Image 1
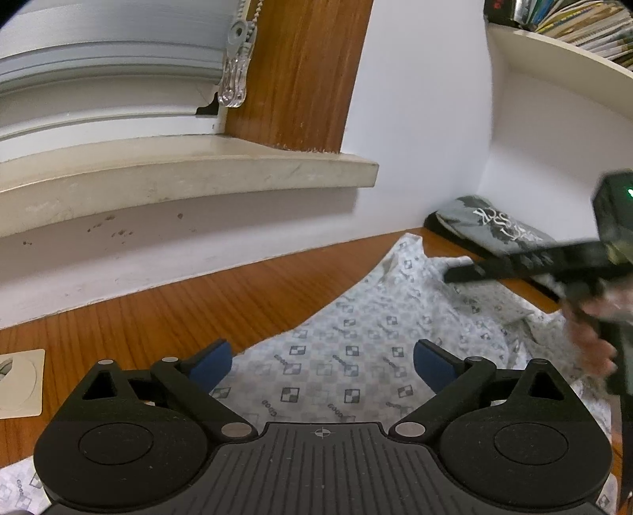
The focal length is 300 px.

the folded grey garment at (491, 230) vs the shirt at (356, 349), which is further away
the folded grey garment
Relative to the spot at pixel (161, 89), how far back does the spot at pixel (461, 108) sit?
approx. 22.6 cm
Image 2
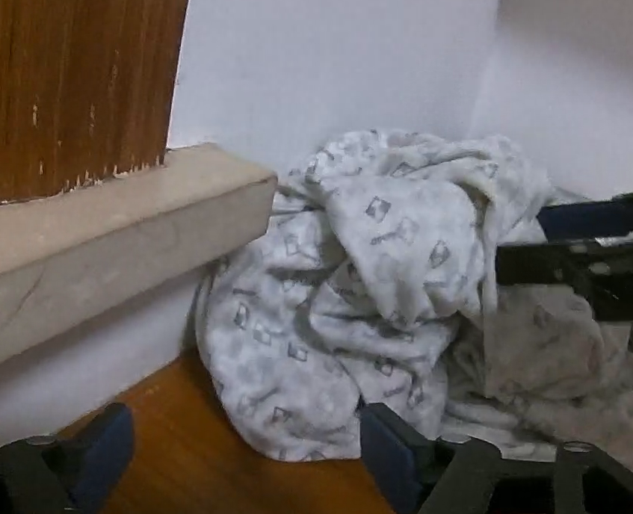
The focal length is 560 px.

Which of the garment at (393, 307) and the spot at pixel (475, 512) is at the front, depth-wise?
the spot at pixel (475, 512)
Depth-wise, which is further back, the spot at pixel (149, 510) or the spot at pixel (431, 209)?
the spot at pixel (431, 209)
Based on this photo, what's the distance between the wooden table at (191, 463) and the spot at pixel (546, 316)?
approx. 15.6 cm
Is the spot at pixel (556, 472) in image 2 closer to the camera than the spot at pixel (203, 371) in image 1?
yep
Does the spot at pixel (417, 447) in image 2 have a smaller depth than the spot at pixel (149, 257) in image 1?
yep
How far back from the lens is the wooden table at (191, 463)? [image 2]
approx. 20.3 cm
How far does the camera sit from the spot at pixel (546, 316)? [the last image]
approx. 22.1 cm
